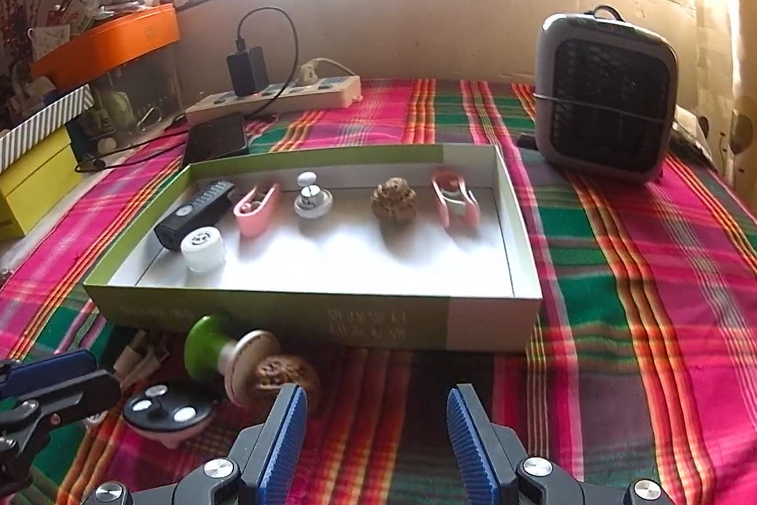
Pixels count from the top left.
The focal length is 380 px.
### From where the camera stands, is the plaid cloth or the walnut at (395,206) closer?
A. the walnut B. the plaid cloth
B.

### How wide should I open the fingers to get around the walnut at (395,206) (centimeters)? Round it.
3cm

### Looking at this photo, is the orange box at (128,37) or the green-sided box at (346,276) farther from where the picture was taken?
A. the green-sided box B. the orange box
B.

